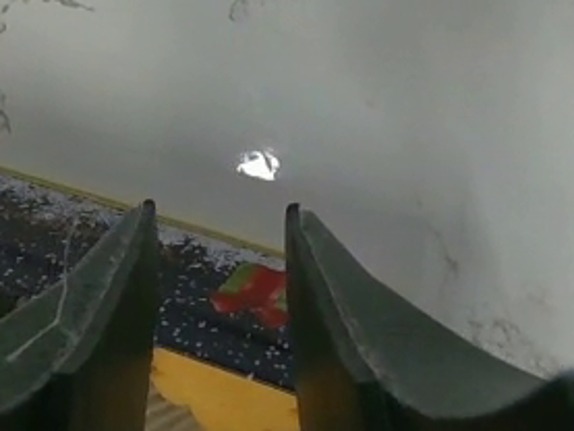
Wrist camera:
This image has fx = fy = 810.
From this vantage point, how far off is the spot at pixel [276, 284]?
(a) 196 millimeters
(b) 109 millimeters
a

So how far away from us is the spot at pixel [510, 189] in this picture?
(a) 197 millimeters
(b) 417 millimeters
a

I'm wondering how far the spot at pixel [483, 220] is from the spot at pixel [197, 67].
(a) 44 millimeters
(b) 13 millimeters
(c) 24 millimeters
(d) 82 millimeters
d

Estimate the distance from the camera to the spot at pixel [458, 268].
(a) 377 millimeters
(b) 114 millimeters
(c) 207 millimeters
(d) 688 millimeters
c

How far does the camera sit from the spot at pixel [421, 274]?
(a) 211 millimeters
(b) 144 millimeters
a

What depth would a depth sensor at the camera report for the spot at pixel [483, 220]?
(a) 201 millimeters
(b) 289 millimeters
a

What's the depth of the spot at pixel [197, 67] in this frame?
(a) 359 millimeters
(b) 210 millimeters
b

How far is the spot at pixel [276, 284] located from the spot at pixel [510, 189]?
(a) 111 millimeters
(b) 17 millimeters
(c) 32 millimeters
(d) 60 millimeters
d

